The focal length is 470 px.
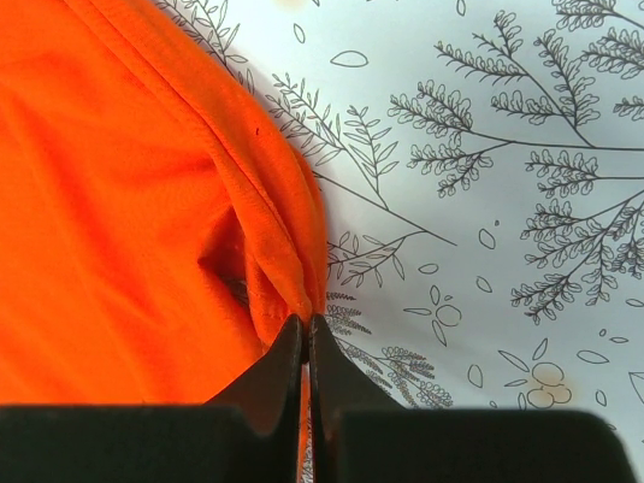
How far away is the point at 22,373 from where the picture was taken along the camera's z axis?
23.7 cm

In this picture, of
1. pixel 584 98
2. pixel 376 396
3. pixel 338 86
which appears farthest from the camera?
pixel 338 86

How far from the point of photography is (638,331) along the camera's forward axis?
5.55 inches

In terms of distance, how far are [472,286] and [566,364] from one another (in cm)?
3.9

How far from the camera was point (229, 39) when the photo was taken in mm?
156

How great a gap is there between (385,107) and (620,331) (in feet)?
0.32

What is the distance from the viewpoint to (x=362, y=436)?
1.26 inches

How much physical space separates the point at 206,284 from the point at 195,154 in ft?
0.16

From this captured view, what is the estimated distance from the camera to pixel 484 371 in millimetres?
160

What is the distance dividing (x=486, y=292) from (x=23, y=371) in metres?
0.23

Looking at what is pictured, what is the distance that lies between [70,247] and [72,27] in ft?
0.28

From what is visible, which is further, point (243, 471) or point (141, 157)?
point (141, 157)

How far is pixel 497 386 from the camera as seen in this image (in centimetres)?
16.0

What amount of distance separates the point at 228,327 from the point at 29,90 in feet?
0.39

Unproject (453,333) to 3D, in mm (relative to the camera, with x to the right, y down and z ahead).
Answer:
(44, 31, 160)

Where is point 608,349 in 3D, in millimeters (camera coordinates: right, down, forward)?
(88, 33, 145)

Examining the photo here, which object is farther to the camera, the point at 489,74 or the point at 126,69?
the point at 126,69

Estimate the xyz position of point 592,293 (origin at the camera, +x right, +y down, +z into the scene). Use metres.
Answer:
(0.081, 0.016, 0.142)

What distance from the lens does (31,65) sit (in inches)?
7.01

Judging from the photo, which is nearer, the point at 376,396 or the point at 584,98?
the point at 376,396

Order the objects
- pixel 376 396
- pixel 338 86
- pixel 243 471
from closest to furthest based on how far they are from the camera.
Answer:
pixel 243 471
pixel 376 396
pixel 338 86

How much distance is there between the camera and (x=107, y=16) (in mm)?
152

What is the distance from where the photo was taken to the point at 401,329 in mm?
166
